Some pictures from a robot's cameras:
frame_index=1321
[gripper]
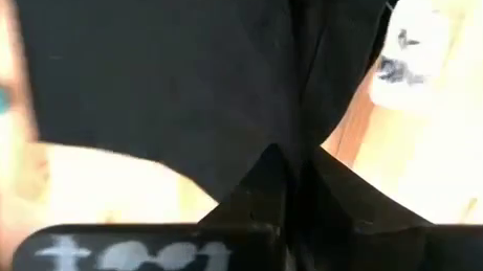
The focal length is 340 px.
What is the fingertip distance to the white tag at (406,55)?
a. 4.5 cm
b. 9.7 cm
b
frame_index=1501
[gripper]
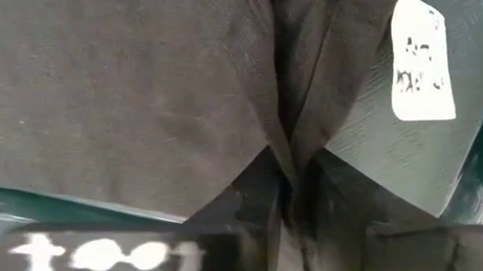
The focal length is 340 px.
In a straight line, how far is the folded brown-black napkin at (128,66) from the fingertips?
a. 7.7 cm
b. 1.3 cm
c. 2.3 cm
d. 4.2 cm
a
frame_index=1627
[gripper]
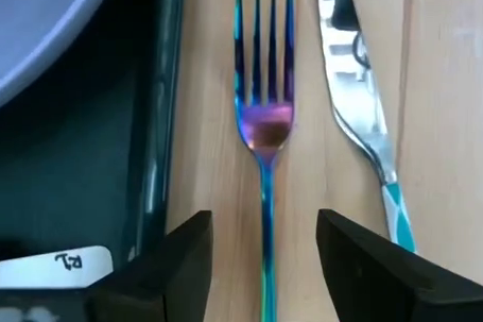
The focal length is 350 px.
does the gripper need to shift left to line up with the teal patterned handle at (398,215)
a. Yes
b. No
b
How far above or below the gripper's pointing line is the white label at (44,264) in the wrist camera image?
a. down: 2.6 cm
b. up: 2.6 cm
a
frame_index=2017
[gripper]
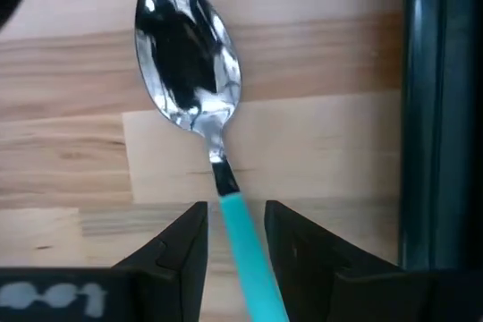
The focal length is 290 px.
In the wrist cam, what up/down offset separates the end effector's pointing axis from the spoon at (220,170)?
up: 1.0 cm
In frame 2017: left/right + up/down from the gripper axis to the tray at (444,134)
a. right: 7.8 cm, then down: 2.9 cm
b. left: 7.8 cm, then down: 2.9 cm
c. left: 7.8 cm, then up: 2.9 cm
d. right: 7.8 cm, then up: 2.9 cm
d
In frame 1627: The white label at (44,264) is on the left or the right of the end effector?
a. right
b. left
b
